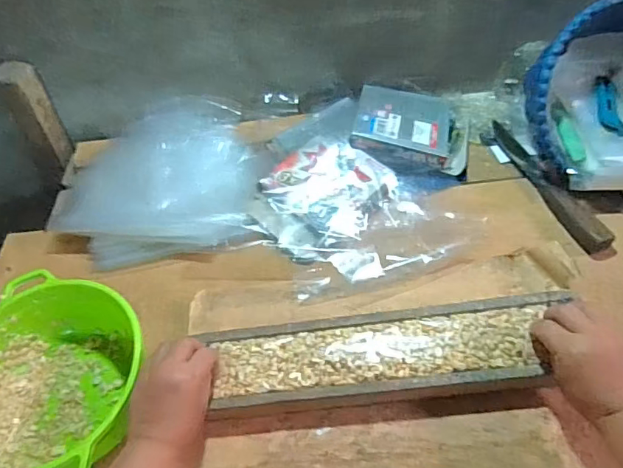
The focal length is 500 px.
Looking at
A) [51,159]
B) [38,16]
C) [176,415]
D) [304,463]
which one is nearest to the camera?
[176,415]

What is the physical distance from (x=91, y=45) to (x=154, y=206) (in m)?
0.255

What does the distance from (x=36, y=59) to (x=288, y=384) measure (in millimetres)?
601

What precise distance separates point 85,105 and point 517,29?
26.60 inches

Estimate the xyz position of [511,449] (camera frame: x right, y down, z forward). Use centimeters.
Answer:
(19.6, 21.2, 49.7)

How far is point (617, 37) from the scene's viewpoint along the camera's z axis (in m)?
0.686

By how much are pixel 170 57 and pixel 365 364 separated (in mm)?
529

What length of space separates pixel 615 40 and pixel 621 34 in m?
0.010

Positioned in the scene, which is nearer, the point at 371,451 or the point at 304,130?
the point at 371,451

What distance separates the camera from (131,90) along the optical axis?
2.632 ft

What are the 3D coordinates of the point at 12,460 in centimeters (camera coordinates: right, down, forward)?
(-32.0, 24.3, 52.8)

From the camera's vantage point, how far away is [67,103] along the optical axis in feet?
2.672

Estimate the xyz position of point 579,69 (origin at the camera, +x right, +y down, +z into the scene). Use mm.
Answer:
(374, -230, 710)

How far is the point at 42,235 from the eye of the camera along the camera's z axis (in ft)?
2.416

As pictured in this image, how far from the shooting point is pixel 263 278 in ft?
2.113

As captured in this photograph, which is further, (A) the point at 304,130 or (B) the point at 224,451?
(A) the point at 304,130

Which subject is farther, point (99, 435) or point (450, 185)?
point (450, 185)

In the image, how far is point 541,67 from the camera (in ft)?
2.357

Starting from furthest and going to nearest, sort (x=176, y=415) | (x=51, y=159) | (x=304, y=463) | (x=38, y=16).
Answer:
(x=51, y=159), (x=38, y=16), (x=304, y=463), (x=176, y=415)

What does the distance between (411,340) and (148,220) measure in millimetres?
411

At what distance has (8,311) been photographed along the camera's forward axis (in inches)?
22.46

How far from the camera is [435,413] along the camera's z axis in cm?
51.6

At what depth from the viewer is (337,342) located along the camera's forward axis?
0.540m
